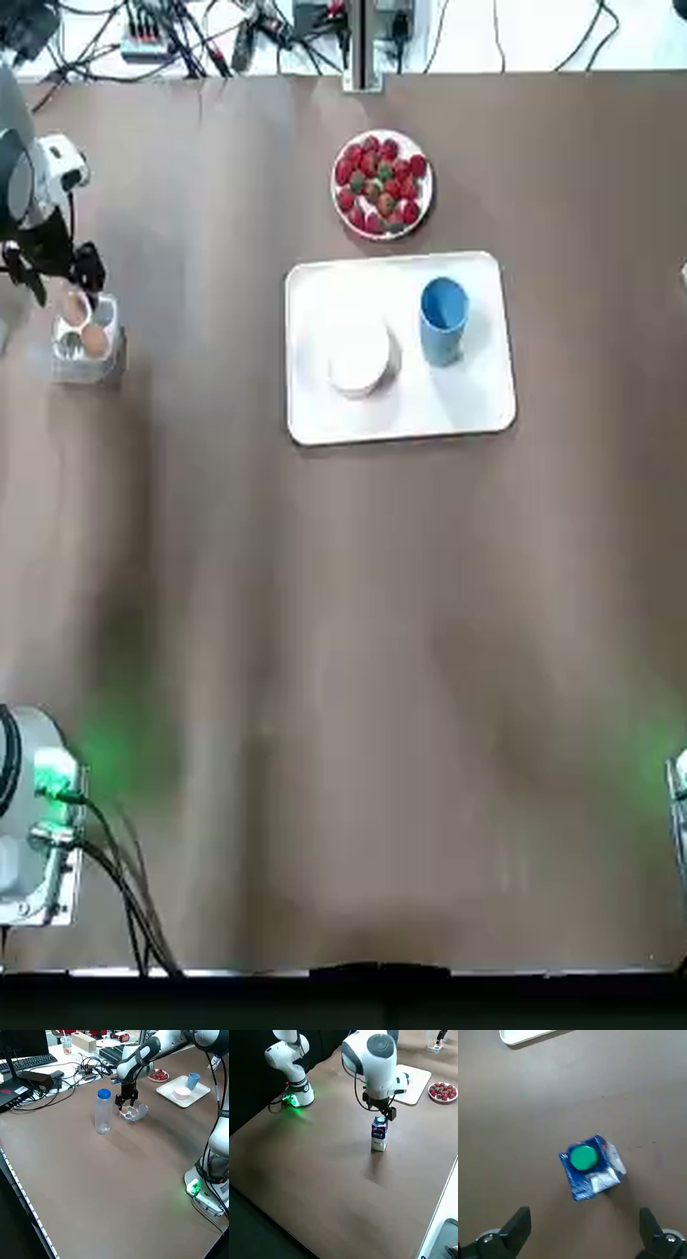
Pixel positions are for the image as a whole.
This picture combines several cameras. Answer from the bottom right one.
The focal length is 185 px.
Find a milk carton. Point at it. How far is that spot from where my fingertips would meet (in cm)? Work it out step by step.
Where the fingertips would meet: at (587, 1209), depth ≈ 15.6 cm
Milk carton: at (589, 1166), depth ≈ 24.2 cm
Forward = object depth − fingertip depth = 24.2 − 15.6 = 8.6 cm
Right of the fingertips ≈ -0.1 cm
Down from the fingertips ≈ -2.7 cm
Straight-line distance = √(forward² + right² + down²) = √(8.6² + (-0.1)² + (-2.7)²) = 9.0 cm
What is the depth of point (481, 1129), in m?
0.482
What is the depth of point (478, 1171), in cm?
47.0
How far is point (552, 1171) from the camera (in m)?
0.444
